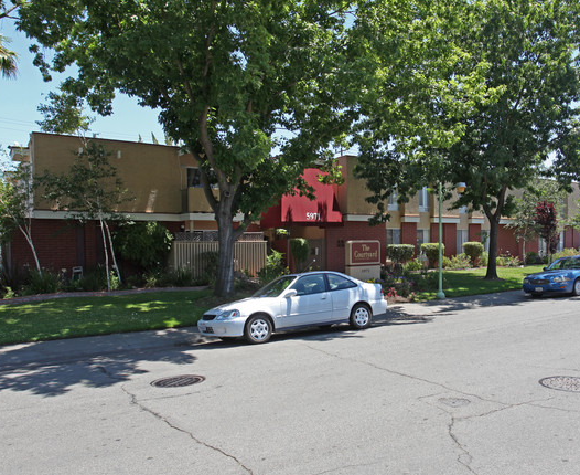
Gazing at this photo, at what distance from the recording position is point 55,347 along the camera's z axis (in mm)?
10446

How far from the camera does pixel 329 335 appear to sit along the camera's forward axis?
11.3 meters

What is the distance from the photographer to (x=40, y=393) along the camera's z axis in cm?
724

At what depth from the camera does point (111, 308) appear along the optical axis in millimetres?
14646

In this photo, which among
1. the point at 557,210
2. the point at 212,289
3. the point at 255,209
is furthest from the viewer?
the point at 557,210

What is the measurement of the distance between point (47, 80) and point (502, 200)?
19476mm

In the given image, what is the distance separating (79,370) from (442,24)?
44.4ft

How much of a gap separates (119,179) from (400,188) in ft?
36.2

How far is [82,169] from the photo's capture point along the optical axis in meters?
17.5

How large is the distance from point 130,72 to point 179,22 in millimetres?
1767

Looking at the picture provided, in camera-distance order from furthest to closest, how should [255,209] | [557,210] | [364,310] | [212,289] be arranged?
[557,210] > [212,289] > [255,209] > [364,310]

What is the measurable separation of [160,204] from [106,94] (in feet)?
30.8

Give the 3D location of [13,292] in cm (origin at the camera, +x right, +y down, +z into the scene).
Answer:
(-911, 179, 1730)

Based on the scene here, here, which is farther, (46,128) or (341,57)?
(46,128)

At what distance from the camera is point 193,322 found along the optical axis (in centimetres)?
1301

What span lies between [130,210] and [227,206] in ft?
24.8

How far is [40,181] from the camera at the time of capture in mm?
17588

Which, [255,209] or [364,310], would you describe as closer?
[364,310]

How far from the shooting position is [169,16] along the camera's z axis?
12312mm

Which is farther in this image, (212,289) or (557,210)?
(557,210)

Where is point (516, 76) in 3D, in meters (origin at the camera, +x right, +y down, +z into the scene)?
(9.11, -6.45, 19.96)

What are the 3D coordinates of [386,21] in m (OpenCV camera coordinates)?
(2.65, -5.92, 13.71)

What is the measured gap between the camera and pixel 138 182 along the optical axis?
21.6 meters
